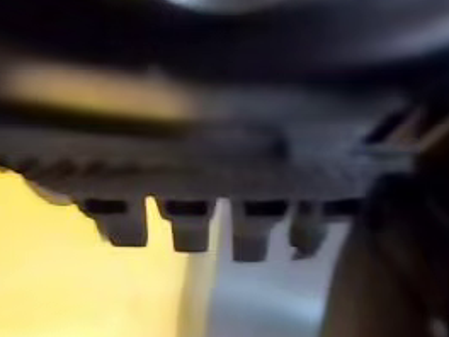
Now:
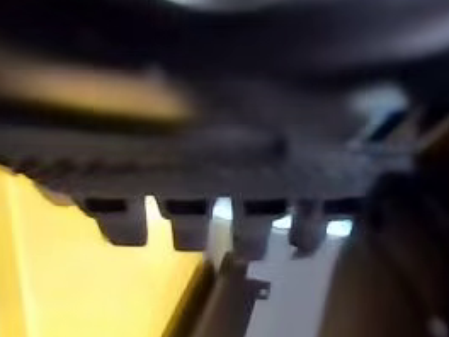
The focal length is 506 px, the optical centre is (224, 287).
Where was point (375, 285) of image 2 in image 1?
on the gripper
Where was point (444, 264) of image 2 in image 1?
on the gripper
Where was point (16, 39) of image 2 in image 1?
on the gripper
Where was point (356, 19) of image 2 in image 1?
on the gripper
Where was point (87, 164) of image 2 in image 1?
on the gripper
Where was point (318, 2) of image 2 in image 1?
on the gripper
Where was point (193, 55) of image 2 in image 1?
on the gripper
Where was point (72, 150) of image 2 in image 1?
on the gripper
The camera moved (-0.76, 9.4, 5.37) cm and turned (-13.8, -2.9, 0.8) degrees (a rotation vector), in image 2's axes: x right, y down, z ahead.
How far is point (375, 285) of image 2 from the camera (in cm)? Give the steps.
In image 1: it moves with the camera, so can't triangulate
Estimated depth: about 5.8 cm
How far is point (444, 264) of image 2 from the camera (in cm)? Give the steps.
In image 1: it moves with the camera, so can't triangulate
Estimated depth: about 5.0 cm
